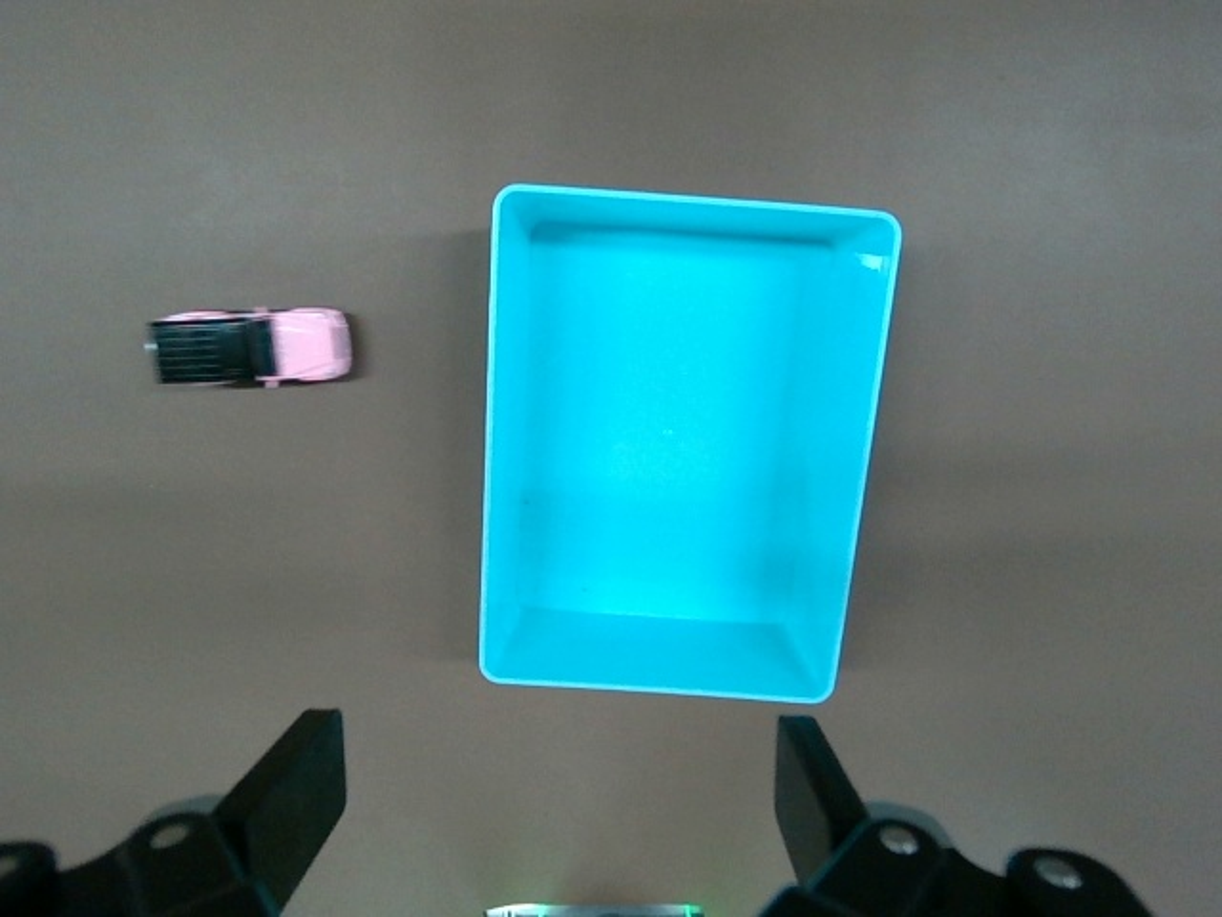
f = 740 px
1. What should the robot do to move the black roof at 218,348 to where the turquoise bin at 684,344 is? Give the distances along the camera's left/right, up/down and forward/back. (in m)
right: 0.330, then up: 0.004, then forward: 0.015
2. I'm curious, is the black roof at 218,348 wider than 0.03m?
Yes
